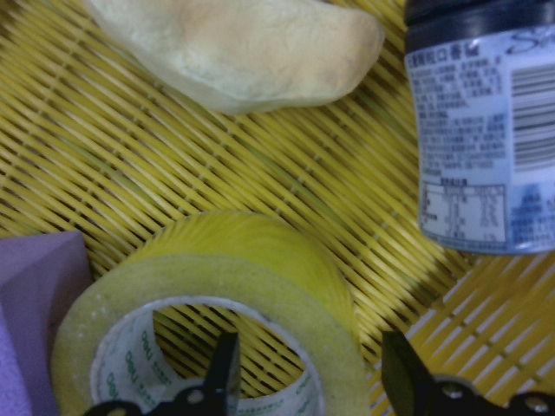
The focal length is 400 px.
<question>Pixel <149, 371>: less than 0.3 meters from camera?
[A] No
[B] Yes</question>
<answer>[B]</answer>
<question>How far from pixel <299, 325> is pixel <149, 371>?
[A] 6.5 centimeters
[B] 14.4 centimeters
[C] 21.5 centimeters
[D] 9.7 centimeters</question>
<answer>[D]</answer>
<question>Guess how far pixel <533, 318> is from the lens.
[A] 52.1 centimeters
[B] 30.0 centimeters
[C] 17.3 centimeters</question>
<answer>[C]</answer>
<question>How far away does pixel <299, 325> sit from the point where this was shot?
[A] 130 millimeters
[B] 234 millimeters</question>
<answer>[A]</answer>
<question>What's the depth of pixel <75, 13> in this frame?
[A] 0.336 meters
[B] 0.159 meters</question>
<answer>[B]</answer>
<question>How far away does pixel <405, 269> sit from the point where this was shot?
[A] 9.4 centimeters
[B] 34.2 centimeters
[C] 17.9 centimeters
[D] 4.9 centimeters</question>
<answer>[C]</answer>
